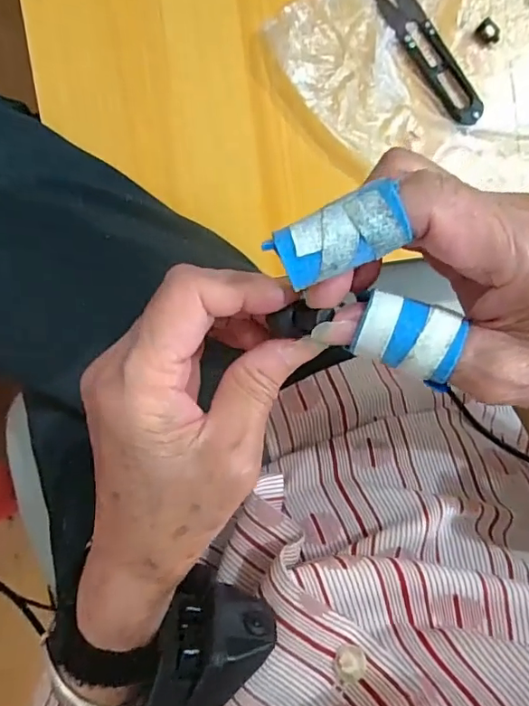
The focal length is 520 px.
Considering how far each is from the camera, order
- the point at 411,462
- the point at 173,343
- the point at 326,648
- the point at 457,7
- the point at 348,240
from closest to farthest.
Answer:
the point at 348,240 → the point at 173,343 → the point at 326,648 → the point at 411,462 → the point at 457,7

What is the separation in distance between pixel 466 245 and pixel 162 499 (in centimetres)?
12.4

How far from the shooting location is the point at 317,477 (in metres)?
0.291

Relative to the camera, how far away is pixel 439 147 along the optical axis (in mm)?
323

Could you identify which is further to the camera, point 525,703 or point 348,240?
point 525,703

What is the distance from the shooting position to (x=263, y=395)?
0.193 meters

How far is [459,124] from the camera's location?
322 mm

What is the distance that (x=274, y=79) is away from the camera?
327 mm

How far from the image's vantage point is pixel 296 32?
31.9cm

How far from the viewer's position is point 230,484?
0.589 ft

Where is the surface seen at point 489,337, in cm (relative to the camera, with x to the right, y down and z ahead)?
(7.5, -0.5, 17.1)

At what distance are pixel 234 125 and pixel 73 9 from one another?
11.6 centimetres

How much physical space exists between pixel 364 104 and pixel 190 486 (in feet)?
0.864

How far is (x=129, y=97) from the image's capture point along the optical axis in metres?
0.329

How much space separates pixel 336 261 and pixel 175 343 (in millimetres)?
58

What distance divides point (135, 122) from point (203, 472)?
24.8 centimetres

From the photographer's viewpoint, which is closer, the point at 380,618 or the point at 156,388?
the point at 156,388

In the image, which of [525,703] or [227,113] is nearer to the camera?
[525,703]

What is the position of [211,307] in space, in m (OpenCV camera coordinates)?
(-0.017, -0.015, 0.173)

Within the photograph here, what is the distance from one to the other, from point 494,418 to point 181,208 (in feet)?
0.797

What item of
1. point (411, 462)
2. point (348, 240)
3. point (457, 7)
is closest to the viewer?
point (348, 240)

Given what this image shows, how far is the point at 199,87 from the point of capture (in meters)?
0.330

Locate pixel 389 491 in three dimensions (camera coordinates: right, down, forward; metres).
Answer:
(0.066, 0.074, 0.274)
